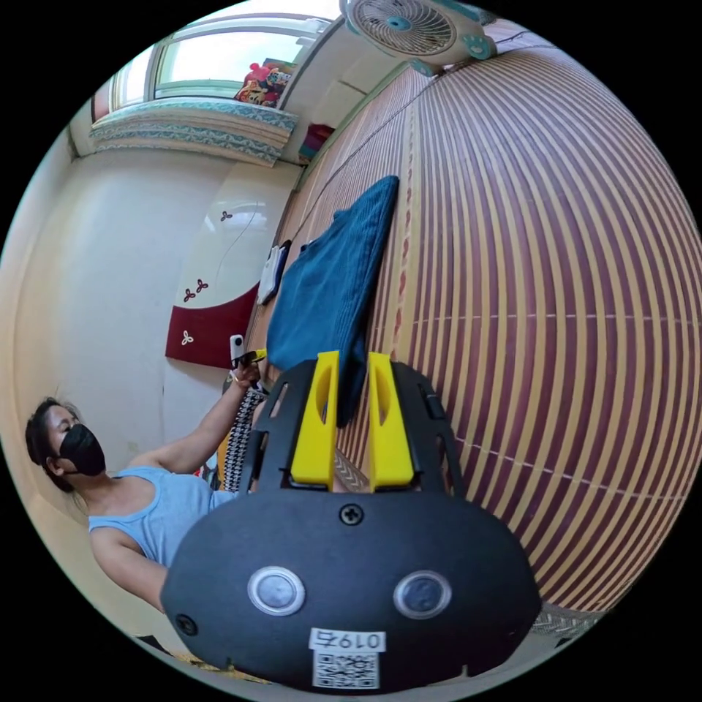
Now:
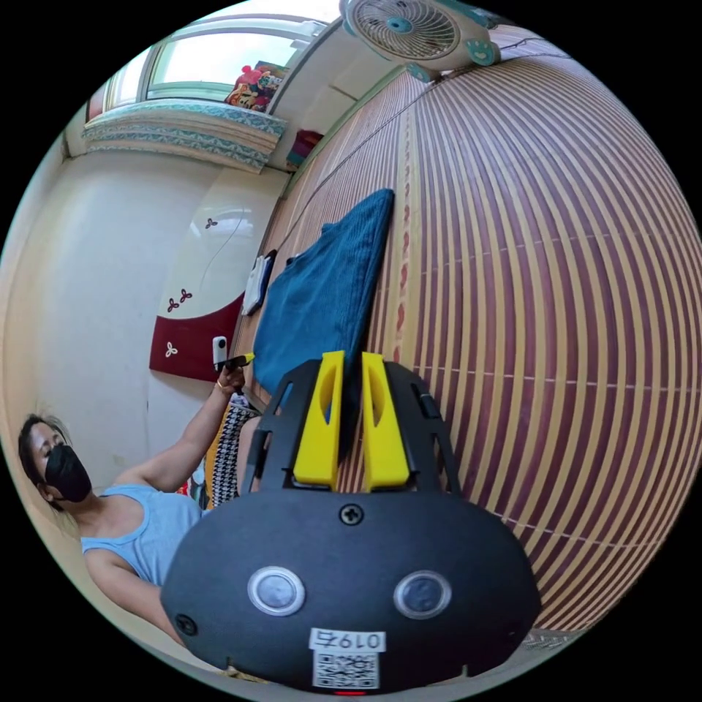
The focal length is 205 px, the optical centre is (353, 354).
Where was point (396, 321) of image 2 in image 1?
[399, 286]
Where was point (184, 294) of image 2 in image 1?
[200, 284]
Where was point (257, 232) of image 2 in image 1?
[271, 224]
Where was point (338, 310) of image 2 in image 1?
[347, 283]
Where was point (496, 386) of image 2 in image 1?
[484, 329]
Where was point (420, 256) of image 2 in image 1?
[419, 230]
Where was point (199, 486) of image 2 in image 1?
[211, 471]
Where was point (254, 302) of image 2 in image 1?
[269, 291]
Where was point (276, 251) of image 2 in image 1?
[290, 241]
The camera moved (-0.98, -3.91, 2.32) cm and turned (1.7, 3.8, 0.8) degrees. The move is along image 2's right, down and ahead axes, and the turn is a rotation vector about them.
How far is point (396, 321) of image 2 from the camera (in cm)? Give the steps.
Match in image 1: (399, 286)
Lens distortion: small
With the camera's turn undone = (399, 286) rotated by (-1.7, -3.8, -0.8) degrees = (384, 293)
Shift in y = 293 - 321 = -28 px
Pixels from centre = 293 - 354 = -61 px
Depth = (focal length × move down - pixels from centre × move ahead) / shift = (205 × (-3.91) - (-61) × 2.32) / (-28) = (-801.55 - (-141.52)) / (-28) = -660.03 / (-28) = 23.6 cm
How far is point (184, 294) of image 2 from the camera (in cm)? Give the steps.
Match in image 1: (200, 284)
Lens distortion: too large to triangulate
Depth by eye ≈ 137.1 cm
